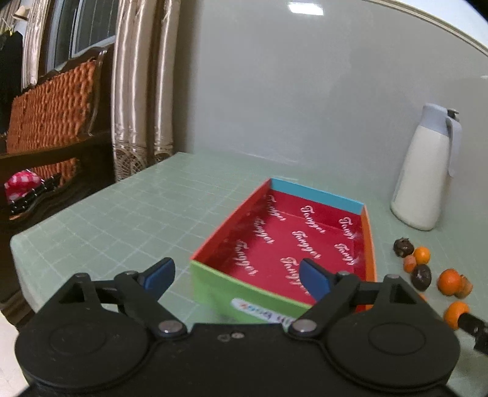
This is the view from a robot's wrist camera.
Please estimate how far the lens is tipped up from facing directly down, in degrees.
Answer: 64°
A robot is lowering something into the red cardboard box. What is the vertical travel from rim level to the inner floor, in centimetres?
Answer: 5.5cm
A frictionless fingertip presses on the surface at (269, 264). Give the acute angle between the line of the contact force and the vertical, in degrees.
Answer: 1°
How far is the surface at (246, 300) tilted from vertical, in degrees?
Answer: 0°
